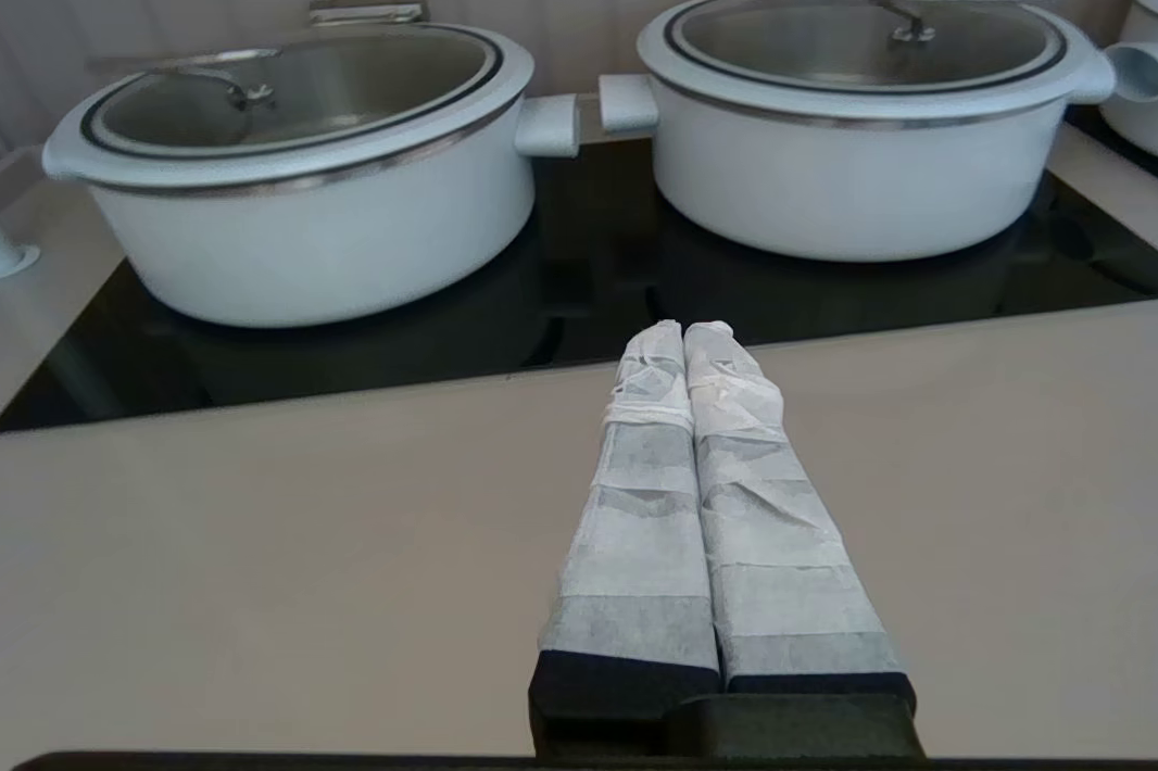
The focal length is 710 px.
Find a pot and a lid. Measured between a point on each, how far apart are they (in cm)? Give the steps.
Pot: pixel (301, 169), depth ≈ 41.9 cm
Lid: pixel (818, 39), depth ≈ 69.3 cm
Offset in the image plane ≈ 43.9 cm
Depth offset = 69.3 − 41.9 = 27.4 cm
Distance = √(offset in the image plane² + depth offset²) = √(43.9² + 27.4²) = 51.7 cm
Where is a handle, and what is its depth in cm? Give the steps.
Location: (629, 112)
Edges: (600, 104), (654, 101)
Size in pixels = √((654 − 600)² + (104 − 101)²) = 54 px
Physical size ≈ 4.3 cm
Distance = focal length × physical size / size in pixels = 710 × 4.3 / 54 = 56.5 cm
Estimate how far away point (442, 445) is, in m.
0.412
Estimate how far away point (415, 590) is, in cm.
33.8
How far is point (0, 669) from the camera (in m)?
0.316
